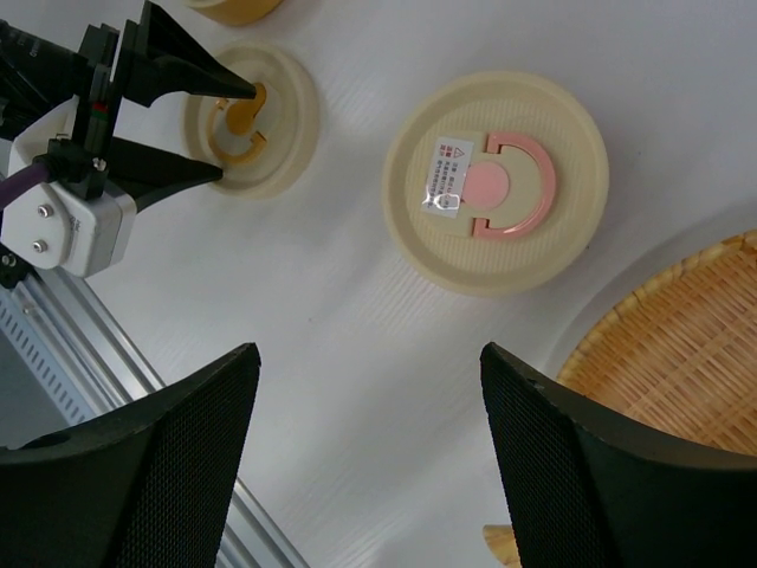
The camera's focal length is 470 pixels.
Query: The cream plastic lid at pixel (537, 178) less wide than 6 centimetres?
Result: no
